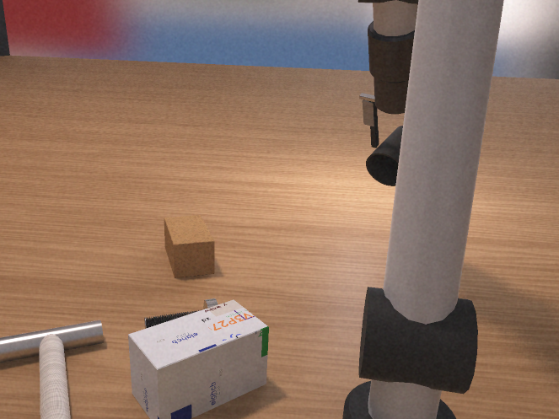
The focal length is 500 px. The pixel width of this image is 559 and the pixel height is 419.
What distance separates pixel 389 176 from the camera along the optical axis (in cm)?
82.7

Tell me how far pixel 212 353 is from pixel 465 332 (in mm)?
221

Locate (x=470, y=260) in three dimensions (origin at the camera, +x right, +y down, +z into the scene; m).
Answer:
(0.316, 0.086, 0.843)

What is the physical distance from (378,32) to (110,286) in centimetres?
49.8

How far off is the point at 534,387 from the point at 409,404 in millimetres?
219

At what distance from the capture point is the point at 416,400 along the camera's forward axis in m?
0.41

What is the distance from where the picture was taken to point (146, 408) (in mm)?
468

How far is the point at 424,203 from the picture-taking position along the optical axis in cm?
37.4

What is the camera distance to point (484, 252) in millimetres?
879

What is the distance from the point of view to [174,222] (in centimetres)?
79.1

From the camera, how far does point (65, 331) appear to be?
1.796 ft

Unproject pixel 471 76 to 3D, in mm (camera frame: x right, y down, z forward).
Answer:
(134, -93, 356)

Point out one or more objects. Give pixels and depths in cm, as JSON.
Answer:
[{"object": "box", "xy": [189, 246], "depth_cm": 72.1}, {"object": "hammer", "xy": [51, 384], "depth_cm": 46.6}]

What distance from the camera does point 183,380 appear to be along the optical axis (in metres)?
0.45

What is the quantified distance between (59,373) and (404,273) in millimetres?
346
